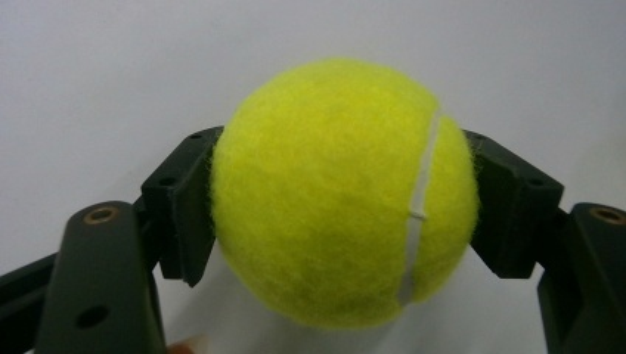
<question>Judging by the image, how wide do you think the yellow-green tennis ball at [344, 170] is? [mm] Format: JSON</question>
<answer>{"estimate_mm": 50}</answer>
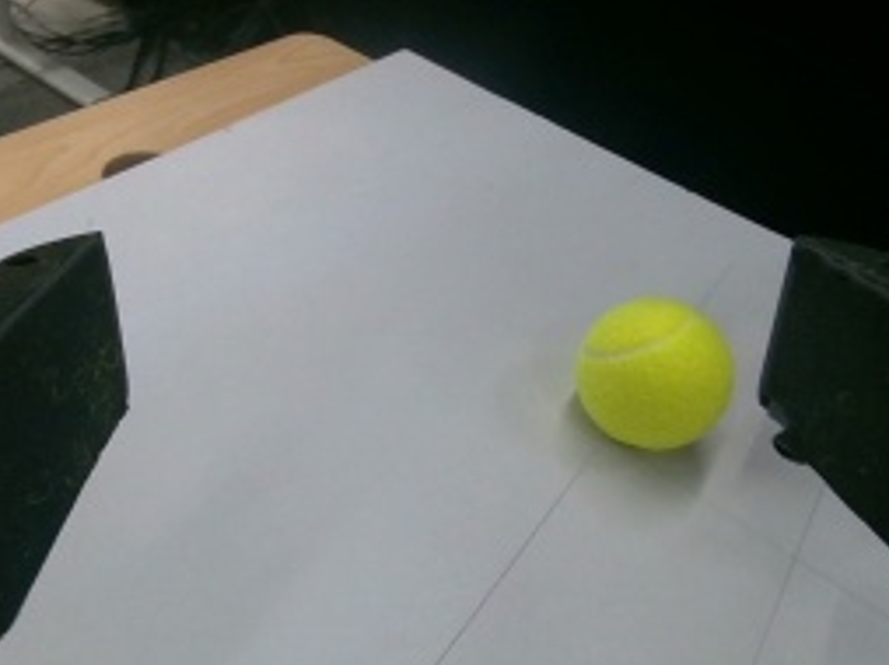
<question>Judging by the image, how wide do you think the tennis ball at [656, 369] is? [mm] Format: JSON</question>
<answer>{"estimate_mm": 62}</answer>
